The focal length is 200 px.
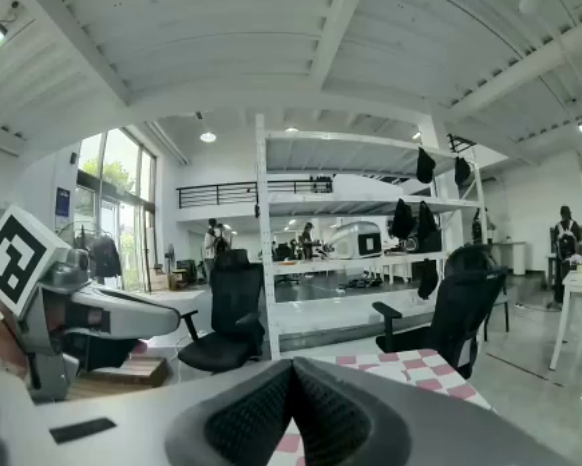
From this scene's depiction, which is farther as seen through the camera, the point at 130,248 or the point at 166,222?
the point at 166,222

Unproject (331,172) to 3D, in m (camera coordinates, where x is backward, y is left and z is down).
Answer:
(-1.897, -0.379, -0.586)

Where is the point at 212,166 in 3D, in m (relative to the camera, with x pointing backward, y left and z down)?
(-6.298, 2.544, -2.193)

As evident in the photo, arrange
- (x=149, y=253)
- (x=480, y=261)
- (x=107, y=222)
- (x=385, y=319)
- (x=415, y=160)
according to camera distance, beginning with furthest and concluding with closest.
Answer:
(x=149, y=253) → (x=107, y=222) → (x=415, y=160) → (x=385, y=319) → (x=480, y=261)

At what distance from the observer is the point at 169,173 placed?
19.329 ft

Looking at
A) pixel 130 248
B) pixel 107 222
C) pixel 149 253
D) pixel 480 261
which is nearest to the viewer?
pixel 480 261

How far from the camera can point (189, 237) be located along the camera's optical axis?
252.35 inches

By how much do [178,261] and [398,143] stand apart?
21.121 feet

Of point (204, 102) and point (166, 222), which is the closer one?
point (204, 102)

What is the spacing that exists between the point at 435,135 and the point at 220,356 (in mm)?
2951

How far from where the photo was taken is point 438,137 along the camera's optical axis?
1.939 metres

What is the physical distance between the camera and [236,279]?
5.035ft

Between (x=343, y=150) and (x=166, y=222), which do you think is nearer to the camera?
(x=343, y=150)

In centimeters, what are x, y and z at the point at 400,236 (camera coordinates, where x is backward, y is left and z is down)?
(-126.9, -74.1, 0.8)

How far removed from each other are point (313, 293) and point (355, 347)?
79.34 inches

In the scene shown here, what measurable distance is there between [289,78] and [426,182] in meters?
1.593

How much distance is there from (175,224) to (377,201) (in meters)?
6.430

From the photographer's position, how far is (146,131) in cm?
450.5

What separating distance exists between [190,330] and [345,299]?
51.20 inches

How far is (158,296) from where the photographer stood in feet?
12.746

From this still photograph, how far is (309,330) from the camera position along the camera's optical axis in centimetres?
111.4

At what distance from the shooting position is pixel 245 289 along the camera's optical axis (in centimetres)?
149.3

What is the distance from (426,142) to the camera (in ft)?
6.895
